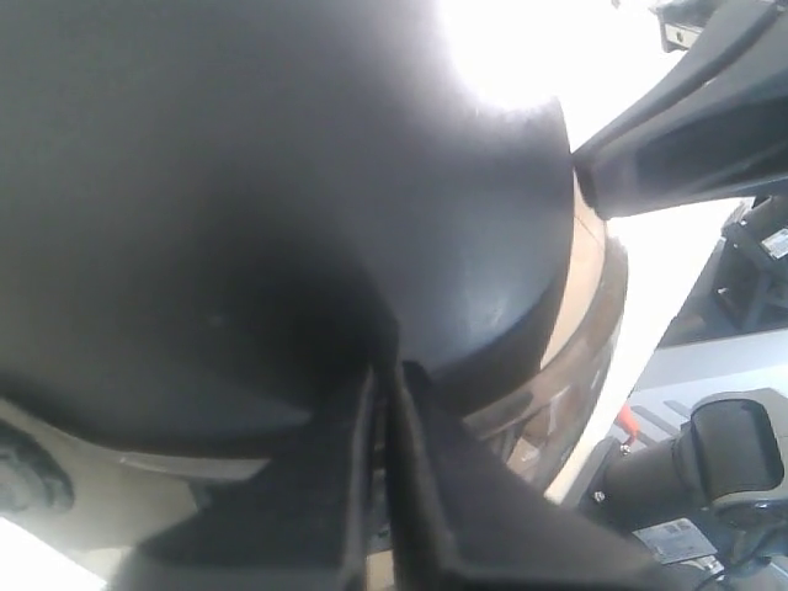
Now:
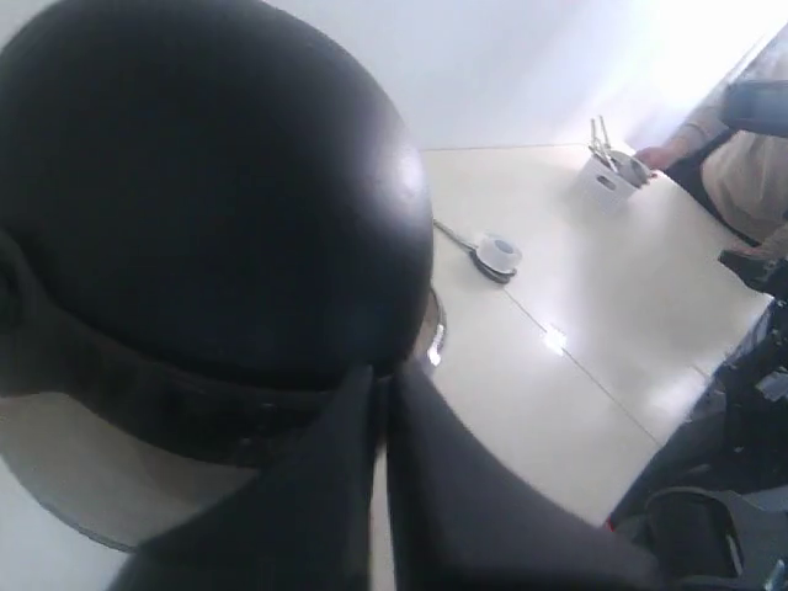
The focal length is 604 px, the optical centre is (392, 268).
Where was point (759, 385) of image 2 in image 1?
[766, 243]
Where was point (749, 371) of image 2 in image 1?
[759, 226]
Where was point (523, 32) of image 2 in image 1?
out of view
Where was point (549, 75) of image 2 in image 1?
out of view
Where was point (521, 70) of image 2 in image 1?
out of view
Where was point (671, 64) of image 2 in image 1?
out of view
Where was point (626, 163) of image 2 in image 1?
out of view
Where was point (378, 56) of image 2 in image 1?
out of view
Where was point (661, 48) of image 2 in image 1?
out of view
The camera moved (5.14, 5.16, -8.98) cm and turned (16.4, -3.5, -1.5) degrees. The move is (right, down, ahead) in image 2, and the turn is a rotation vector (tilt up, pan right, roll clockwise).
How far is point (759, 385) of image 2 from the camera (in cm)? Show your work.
In image 1: (766, 243)
Lens distortion: small
With the camera's turn undone = (766, 243) rotated by (-16.4, 3.5, 1.5) degrees = (831, 433)
Parallax in x = 831 - 759 = 72 px
Pixels from centre = 831 - 392 = 439 px
Depth = (focal length * move right - pixels from centre * move ahead) / parallax = (604 * 5.14 - 439 * (-8.98)) / 72 = (3104.56 - (-3942.22)) / 72 = 7046.78 / 72 = 97.9 cm
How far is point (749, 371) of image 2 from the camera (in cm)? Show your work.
In image 1: (759, 226)
Lens distortion: small
With the camera's turn undone = (759, 226) rotated by (-16.4, 3.5, 1.5) degrees = (820, 414)
Parallax in x = 820 - 749 = 71 px
Pixels from centre = 820 - 392 = 428 px
Depth = (focal length * move right - pixels from centre * move ahead) / parallax = (604 * 5.14 - 428 * (-8.98)) / 71 = (3104.56 - (-3843.44)) / 71 = 6948 / 71 = 97.9 cm
